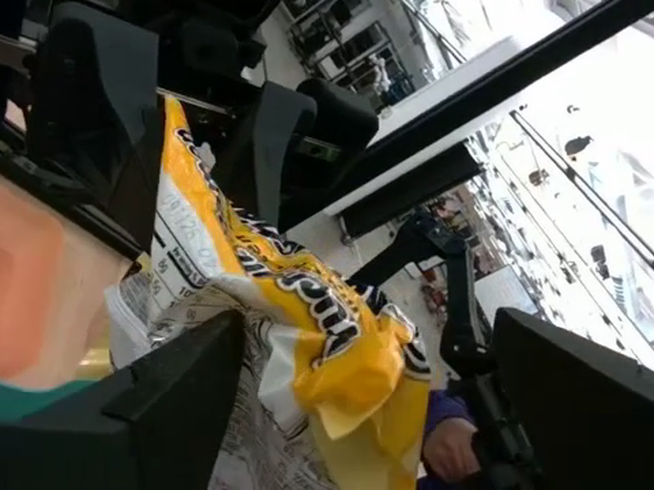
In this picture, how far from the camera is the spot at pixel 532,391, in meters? Somewhere near 0.090 m.
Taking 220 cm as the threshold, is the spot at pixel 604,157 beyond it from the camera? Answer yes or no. Yes
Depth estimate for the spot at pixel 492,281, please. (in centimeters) That's 485.5 cm.
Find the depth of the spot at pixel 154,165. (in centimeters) It's 12.9 cm away.
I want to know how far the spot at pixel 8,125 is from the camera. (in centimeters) 55.6 cm or so.
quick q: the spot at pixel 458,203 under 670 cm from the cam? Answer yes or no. Yes
